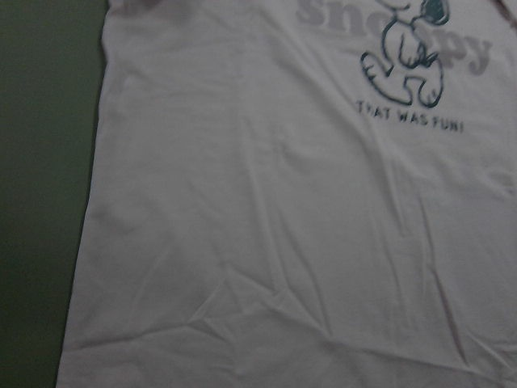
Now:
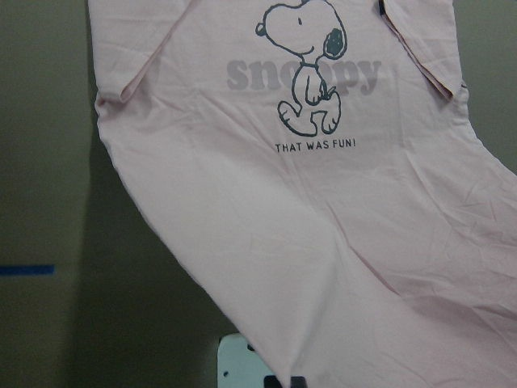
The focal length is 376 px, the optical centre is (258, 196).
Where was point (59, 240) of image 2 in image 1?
out of view
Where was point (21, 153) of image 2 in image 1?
out of view
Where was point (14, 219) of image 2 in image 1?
out of view
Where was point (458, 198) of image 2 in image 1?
out of view
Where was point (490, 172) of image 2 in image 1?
out of view
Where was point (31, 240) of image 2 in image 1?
out of view
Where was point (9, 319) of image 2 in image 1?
out of view
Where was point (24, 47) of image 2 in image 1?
out of view
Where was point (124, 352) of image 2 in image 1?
out of view
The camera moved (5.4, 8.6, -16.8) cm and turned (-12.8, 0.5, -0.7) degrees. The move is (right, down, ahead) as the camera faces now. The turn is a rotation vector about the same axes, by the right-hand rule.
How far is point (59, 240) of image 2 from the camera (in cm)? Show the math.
Same point in image 1: out of view, so can't triangulate
Estimated depth ~ 39.0 cm
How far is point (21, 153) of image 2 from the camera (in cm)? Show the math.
Same point in image 1: out of view, so can't triangulate
Estimated depth ~ 37.9 cm
